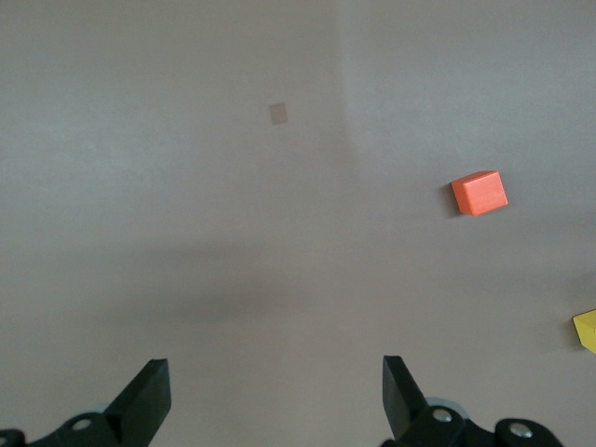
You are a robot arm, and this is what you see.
Q1. How far from the camera would you say point (423, 54) is (m)?
A1. The range from the camera to point (423, 54) is 0.508 metres.

Q2. How far apart are point (423, 54) and point (491, 361) in real space, point to point (m)?
A2. The vector from point (423, 54) to point (491, 361) has a length of 0.478 metres.

Q3. Along the viewing direction, how far away is point (491, 361) (m)?
A3. The scene depth at point (491, 361) is 0.565 metres.

